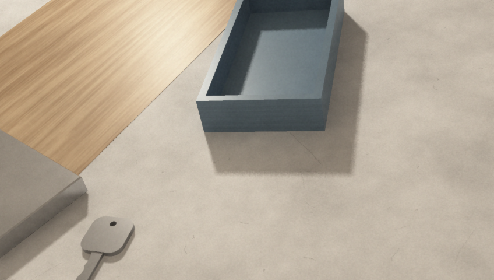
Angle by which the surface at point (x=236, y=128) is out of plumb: 0 deg
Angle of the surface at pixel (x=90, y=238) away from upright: 90 deg
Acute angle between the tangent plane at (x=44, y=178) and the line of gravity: 90 deg
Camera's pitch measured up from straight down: 52 deg
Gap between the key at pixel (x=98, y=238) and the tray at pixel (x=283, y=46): 3.4 in
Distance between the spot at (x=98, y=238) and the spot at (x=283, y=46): 8.2 in
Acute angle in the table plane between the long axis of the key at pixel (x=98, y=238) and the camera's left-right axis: 73 deg
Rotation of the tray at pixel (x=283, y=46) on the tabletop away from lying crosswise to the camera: 79 deg
